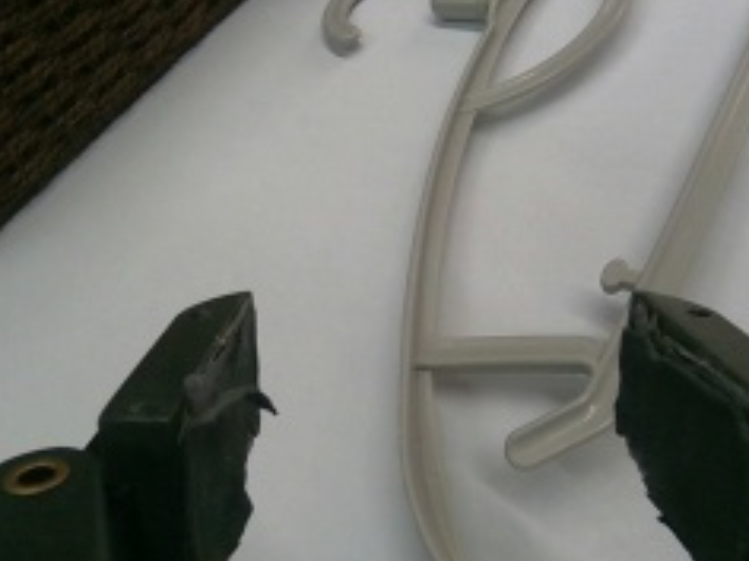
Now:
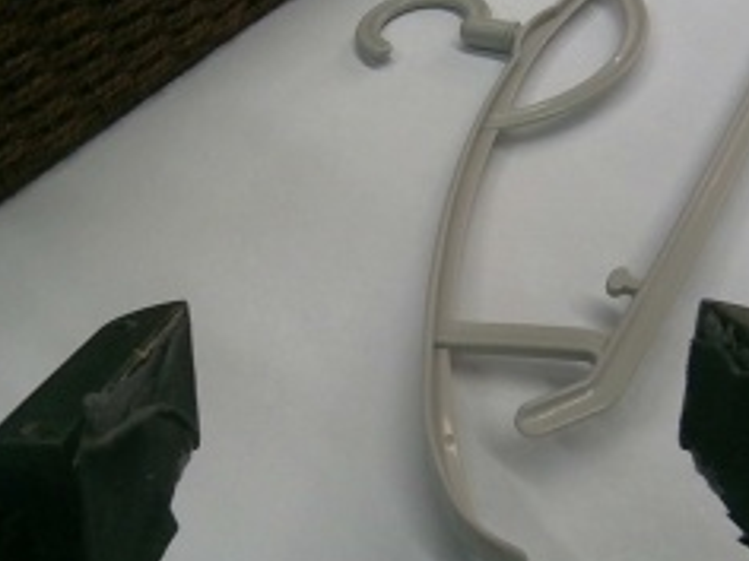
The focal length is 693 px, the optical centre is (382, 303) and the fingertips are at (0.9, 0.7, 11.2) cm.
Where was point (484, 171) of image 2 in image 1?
[463, 161]
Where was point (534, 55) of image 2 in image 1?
[512, 21]
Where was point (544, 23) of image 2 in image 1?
out of view
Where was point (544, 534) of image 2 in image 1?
out of view
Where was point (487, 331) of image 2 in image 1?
[471, 347]
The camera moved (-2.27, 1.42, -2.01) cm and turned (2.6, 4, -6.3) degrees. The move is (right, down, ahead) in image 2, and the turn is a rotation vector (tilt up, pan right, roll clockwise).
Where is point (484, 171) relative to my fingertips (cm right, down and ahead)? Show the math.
Match in image 1: (463, 161)
Lens distortion: small
Corrected for the turn = (463, 161) rotated by (-2.6, -4, 6.3) degrees = (427, 201)
Disparity in x = 427 - 484 = -57 px
Pixels from centre = 427 - 382 = 45 px
Depth = (focal length * move right - pixels from centre * move ahead) / disparity = (693 * (-2.27) - 45 * (-2.01)) / (-57) = (-1573.11 - (-90.45)) / (-57) = -1482.66 / (-57) = 26.0 cm
Right of the camera = (x - centre x) * depth / focal length = (484 - 382) * 26.0 / 693 = 3.8 cm
Down from the camera = (y - centre y) * depth / focal length = (171 - 303) * 26.0 / 693 = -5.0 cm
From the fingertips = (right, down, depth) - fingertips = (3.8, -5.0, 26.0) - (0.9, 0.7, 11.2) = (2.9, -5.7, 14.8) cm
Between the fingers? no
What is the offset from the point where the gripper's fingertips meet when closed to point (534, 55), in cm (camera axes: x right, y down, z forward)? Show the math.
Match in image 1: (512, 21)
Lens distortion: small
Corrected for the turn = (512, 21) rotated by (-2.6, -4, 6.3) degrees = (488, 73)
Disparity in x = 488 - 534 = -46 px
Pixels from centre = 488 - 382 = 106 px
Depth = (focal length * move right - pixels from centre * move ahead) / disparity = (693 * (-2.27) - 106 * (-2.01)) / (-46) = (-1573.11 - (-213.06)) / (-46) = -1360.05 / (-46) = 29.6 cm
Right of the camera = (x - centre x) * depth / focal length = (534 - 382) * 29.6 / 693 = 6.5 cm
Down from the camera = (y - centre y) * depth / focal length = (55 - 303) * 29.6 / 693 = -10.6 cm
From the fingertips = (right, down, depth) - fingertips = (6.5, -10.6, 29.6) - (0.9, 0.7, 11.2) = (5.6, -11.3, 18.4) cm
Between the fingers? no
